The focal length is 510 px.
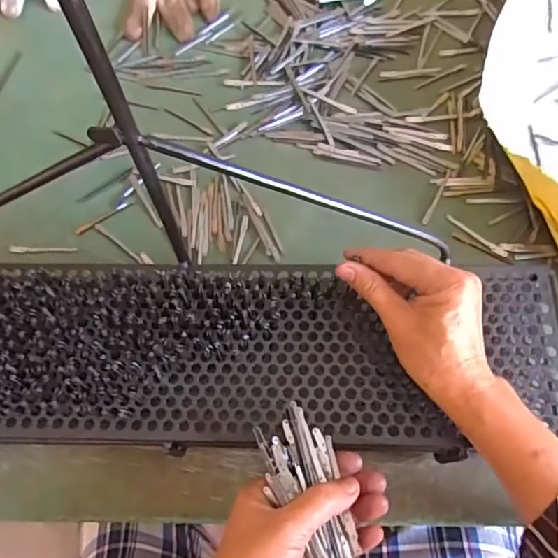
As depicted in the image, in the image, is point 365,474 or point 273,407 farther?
point 273,407

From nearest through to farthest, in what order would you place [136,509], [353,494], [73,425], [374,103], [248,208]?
[353,494] → [73,425] → [136,509] → [248,208] → [374,103]

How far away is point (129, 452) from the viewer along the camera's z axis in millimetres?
423

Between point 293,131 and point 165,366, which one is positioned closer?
point 165,366

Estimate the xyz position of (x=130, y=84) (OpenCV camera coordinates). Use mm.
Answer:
(-168, -219, 584)

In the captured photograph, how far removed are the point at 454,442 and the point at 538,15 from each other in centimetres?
52.0

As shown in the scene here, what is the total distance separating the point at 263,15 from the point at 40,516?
1.920ft

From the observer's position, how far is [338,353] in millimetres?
387

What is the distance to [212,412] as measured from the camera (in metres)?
0.374

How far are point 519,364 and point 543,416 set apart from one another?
4.0 centimetres

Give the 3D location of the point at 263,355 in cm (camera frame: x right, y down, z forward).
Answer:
(-1.2, 6.0, 38.9)

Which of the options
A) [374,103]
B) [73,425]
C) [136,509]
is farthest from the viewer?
[374,103]

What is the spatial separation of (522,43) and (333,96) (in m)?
0.227

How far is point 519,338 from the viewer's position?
393 mm

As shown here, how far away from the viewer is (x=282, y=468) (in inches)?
12.99

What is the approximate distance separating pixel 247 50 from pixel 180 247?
12.28 inches

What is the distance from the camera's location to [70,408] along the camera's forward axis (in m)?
0.372

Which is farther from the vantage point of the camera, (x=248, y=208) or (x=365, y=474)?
(x=248, y=208)

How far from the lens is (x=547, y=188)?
45.3 centimetres

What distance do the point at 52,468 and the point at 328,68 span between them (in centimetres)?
49.7

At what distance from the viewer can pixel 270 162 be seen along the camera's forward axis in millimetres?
538

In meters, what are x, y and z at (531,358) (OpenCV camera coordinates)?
(0.192, 0.061, 0.385)

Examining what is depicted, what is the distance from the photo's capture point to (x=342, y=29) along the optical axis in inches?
23.93
